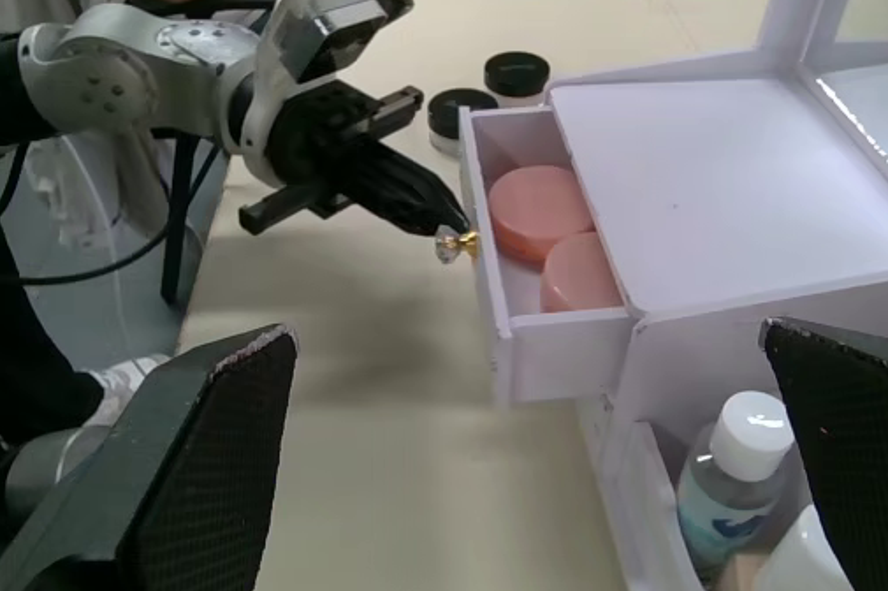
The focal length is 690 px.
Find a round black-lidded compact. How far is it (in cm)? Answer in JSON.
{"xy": [444, 109], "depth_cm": 50.4}
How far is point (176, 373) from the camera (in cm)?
7.3
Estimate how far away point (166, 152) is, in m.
1.224
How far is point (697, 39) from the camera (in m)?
0.636
